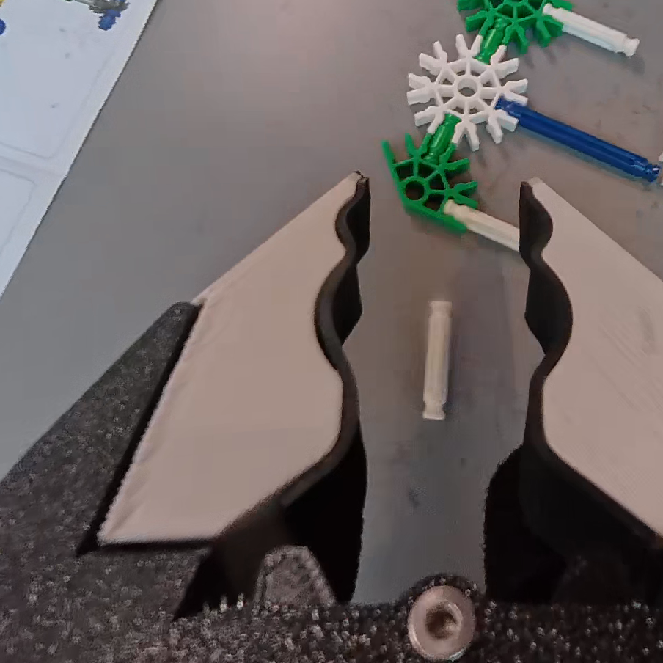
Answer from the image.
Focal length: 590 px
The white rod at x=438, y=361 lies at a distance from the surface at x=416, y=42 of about 10.5 centimeters.
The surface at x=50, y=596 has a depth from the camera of 6.9 centimeters.
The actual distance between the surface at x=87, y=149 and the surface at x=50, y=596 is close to 16.1 centimeters.
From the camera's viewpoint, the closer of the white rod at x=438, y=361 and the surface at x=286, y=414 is the surface at x=286, y=414.
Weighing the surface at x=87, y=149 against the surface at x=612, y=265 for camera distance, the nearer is the surface at x=612, y=265.
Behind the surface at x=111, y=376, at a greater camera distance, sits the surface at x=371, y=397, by 8.2 centimeters.
